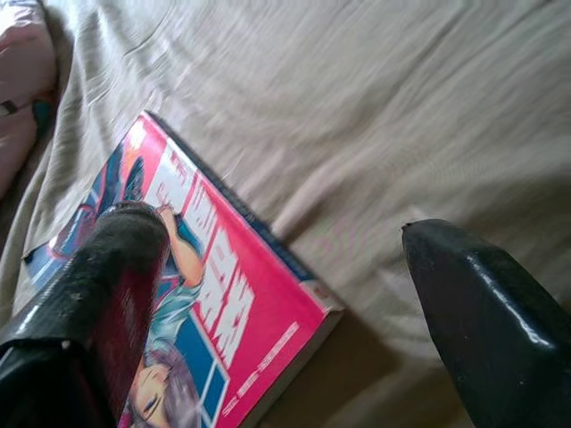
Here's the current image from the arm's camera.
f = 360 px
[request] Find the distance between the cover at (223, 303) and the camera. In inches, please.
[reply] 6.2 inches
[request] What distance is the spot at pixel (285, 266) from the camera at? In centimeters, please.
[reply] 14.3 centimeters
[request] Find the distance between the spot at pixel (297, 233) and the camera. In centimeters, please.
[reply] 15.6 centimeters
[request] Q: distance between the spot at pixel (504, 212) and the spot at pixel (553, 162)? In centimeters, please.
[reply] 2.2 centimeters
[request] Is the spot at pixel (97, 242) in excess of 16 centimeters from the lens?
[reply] No
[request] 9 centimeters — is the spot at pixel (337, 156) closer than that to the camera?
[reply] No
